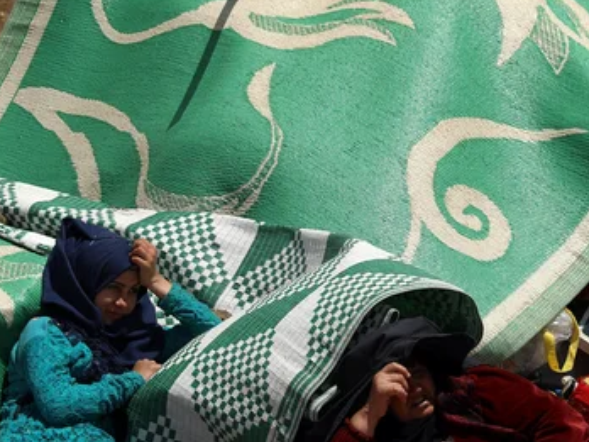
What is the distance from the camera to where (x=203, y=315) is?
184 inches

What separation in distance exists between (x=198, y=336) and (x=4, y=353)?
0.54 metres

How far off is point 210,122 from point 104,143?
452 mm

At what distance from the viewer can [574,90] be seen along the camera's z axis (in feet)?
17.8

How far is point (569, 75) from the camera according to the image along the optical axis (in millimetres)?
5464

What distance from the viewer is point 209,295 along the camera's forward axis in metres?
4.84

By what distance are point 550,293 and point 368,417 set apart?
3.79 ft

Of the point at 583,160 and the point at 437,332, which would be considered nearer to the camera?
the point at 437,332

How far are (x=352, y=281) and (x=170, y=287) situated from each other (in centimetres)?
62

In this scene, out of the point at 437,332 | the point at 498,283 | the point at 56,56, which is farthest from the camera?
the point at 56,56

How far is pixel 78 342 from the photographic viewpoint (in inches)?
175

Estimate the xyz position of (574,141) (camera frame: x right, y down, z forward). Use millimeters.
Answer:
(914, -260, 5339)

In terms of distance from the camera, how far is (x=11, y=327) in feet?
15.1

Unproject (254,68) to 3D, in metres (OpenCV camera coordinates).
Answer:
(-0.13, -0.51, 5.56)

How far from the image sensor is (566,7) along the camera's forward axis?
5765mm

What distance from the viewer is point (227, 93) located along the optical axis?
548cm

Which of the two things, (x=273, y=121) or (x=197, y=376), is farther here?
(x=273, y=121)

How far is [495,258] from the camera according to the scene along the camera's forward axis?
507cm

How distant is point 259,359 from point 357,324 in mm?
280

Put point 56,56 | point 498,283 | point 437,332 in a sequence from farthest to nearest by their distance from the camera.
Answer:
point 56,56 → point 498,283 → point 437,332

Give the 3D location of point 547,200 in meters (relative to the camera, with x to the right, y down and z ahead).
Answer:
(0.81, -0.06, 5.24)

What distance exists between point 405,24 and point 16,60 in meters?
1.44
